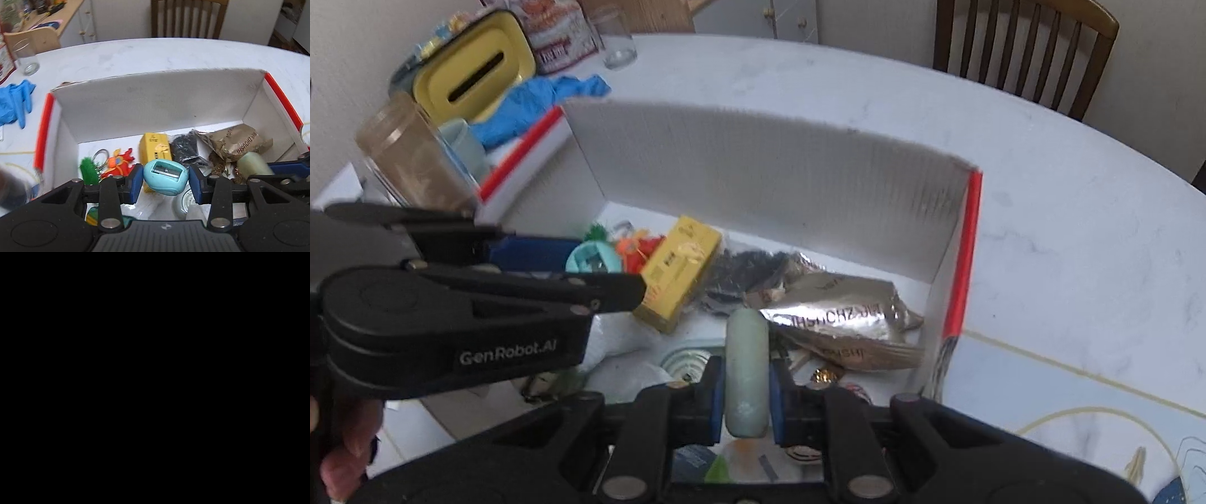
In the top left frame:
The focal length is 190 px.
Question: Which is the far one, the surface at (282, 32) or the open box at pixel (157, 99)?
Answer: That would be the surface at (282, 32).

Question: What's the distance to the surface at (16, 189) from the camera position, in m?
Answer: 0.187 meters, roughly.

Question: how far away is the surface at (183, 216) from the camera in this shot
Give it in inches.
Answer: It's roughly 8.0 inches from the lens.

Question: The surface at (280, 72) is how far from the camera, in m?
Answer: I'd estimate 0.404 meters.

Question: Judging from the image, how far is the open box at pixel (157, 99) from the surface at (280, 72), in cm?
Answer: It's about 38.7 centimeters.

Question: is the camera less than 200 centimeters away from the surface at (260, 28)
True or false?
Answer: True

